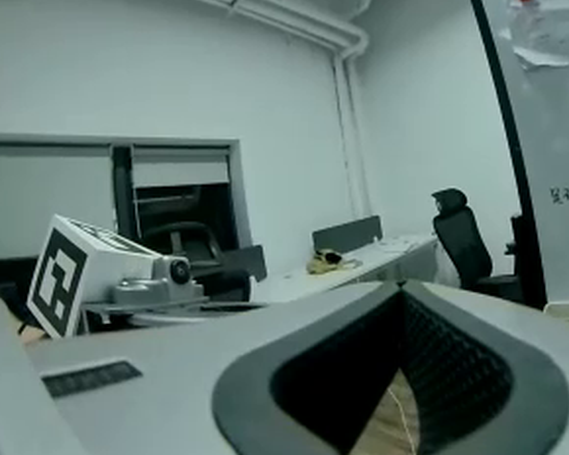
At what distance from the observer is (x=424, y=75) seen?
7.318ft

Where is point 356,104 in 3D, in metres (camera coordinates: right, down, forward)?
(0.693, -1.266, 2.876)

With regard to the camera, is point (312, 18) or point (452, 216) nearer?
point (452, 216)

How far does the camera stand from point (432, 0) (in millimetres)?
1982

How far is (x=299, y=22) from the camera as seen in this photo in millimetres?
2273

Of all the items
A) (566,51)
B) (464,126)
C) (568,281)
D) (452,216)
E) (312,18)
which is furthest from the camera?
(312,18)

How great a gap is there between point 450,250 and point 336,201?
128.6 cm

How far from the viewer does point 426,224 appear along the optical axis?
253.2 centimetres

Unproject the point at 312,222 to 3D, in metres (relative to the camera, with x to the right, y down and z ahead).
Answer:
(0.240, -0.039, 2.660)

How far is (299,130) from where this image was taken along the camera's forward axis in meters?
2.630

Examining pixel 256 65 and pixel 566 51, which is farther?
pixel 256 65

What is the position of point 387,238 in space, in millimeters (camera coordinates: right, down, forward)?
(989, 136, 2877)

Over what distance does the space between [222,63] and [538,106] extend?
2438mm

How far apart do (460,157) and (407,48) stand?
1.236m

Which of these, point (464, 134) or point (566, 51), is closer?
point (566, 51)

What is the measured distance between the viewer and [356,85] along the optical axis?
9.407 feet

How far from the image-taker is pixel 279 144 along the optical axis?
253.0 centimetres

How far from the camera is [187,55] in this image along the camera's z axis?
2151mm

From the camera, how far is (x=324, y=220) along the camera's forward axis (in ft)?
8.925

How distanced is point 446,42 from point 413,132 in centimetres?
91.6

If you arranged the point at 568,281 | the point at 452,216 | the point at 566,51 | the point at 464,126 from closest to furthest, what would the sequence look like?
the point at 566,51
the point at 568,281
the point at 452,216
the point at 464,126

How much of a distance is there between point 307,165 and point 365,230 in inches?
32.19

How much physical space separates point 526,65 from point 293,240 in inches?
90.01
